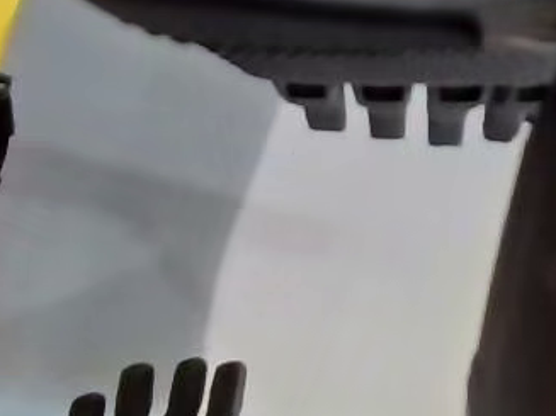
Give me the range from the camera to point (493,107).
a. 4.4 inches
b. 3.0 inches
a

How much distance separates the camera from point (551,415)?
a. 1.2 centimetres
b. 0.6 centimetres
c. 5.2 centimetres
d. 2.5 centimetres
c

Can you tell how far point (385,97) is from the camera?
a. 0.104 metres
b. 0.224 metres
a

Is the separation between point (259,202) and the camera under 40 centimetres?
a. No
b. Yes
a

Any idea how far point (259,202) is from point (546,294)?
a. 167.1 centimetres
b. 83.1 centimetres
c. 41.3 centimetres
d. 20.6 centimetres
b

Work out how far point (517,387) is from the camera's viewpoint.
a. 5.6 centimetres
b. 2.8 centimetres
a

